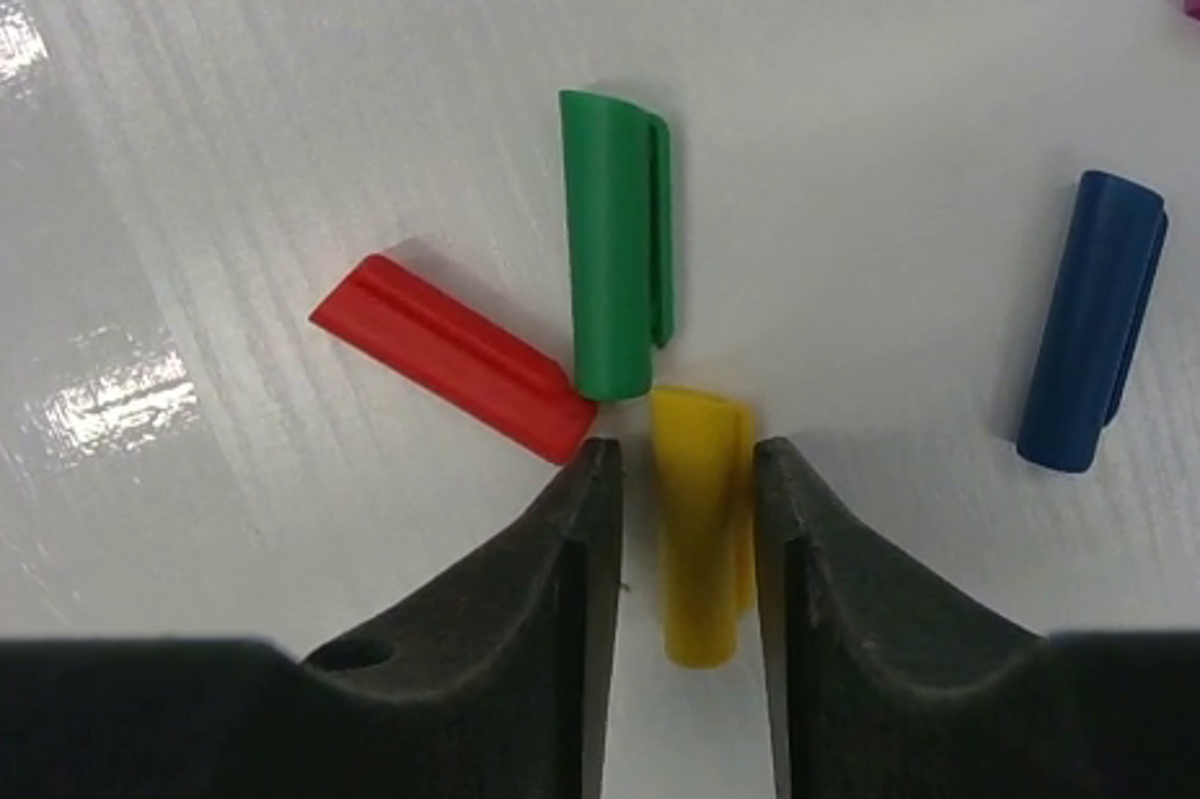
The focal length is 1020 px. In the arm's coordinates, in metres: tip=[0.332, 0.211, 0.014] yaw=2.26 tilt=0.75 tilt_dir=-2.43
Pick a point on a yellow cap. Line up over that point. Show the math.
Yellow cap: at (696, 546)
Going straight down, the gripper lands at: (686, 460)
Offset right in the picture ≈ 0.002 m
Offset up in the picture ≈ -0.012 m
Picture right, in the arm's axes = (cos(yaw), sin(yaw)) = (cos(2.26), sin(2.26)) = (-0.636, 0.772)
Picture up, in the arm's axes = (-sin(yaw), cos(yaw)) = (-0.772, -0.636)
Move = offset right × picture right + offset up × picture up = 0.002 × (-0.636, 0.772) + (-0.012) × (-0.772, -0.636) = (0.008, 0.009) m
New position = tip + move = (0.332, 0.211) + (0.008, 0.009) = (0.340, 0.220) m
Distance to move = √(0.008² + 0.009²) = 0.012 m
Lined up before moving (within 0.02 m)? 0.012 < 0.02, so yes
